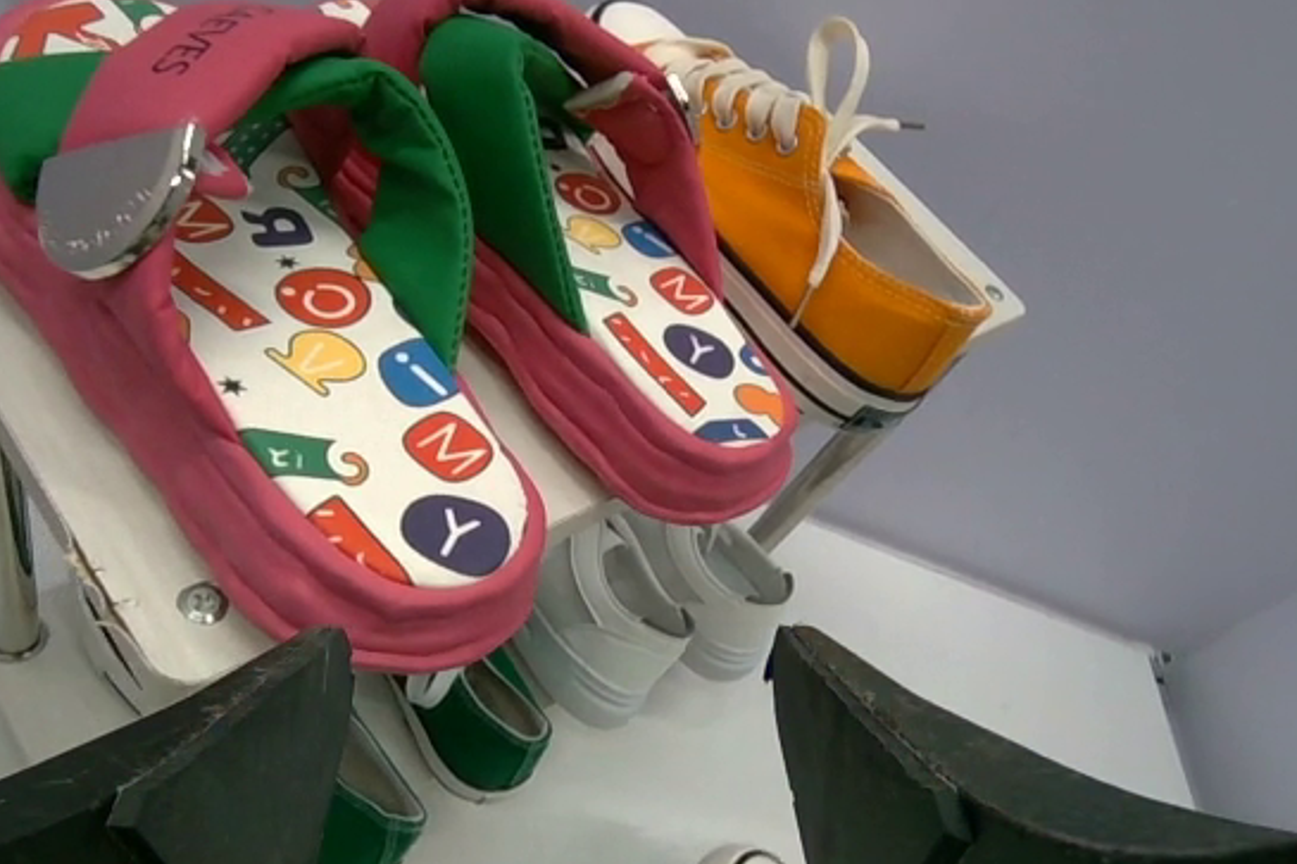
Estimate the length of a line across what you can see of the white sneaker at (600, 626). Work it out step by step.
Physical span ≈ 9.3 cm
Edge pixels: (531, 674), (659, 587)
Span in pixels = √((659 - 531)² + (674 - 587)²) = 155 px
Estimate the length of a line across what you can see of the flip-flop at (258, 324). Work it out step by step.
Physical span ≈ 11.3 cm
Edge pixels: (113, 430), (460, 179)
Span in pixels = √((460 - 113)² + (430 - 179)²) = 428 px
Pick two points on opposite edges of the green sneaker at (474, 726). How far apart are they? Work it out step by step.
Physical span ≈ 6.8 cm
Edge pixels: (422, 753), (530, 699)
Span in pixels = √((530 - 422)² + (753 - 699)²) = 121 px
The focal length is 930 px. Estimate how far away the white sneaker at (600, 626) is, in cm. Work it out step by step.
Distance = focal length · physical span / span in pixels = 930 · 9.3 / 155 = 55.8 cm
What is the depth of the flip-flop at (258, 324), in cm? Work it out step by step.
Distance = focal length · physical span / span in pixels = 930 · 11.3 / 428 = 24.6 cm
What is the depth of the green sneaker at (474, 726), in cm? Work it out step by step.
Distance = focal length · physical span / span in pixels = 930 · 6.8 / 121 = 52.3 cm
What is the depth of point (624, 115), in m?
0.316
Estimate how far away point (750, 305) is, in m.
0.366
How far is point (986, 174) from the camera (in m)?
0.619
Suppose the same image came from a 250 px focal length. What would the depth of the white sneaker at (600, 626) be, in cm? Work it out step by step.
Distance = focal length · physical span / span in pixels = 250 · 9.3 / 155 = 15.0 cm
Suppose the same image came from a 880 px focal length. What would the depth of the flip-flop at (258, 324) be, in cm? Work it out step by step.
Distance = focal length · physical span / span in pixels = 880 · 11.3 / 428 = 23.2 cm
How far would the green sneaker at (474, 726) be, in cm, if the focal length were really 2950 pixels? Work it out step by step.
Distance = focal length · physical span / span in pixels = 2950 · 6.8 / 121 = 165.8 cm
